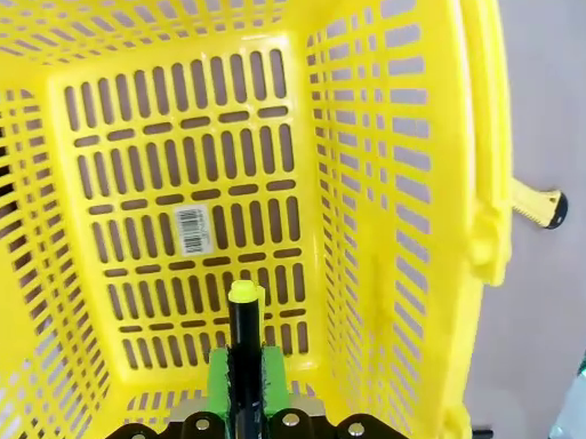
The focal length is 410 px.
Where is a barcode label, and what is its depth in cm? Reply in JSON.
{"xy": [192, 217], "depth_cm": 30.7}
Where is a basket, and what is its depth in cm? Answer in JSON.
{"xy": [105, 145], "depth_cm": 29.0}
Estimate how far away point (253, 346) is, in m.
0.143
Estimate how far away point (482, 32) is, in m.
0.092
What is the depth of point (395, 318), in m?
0.184
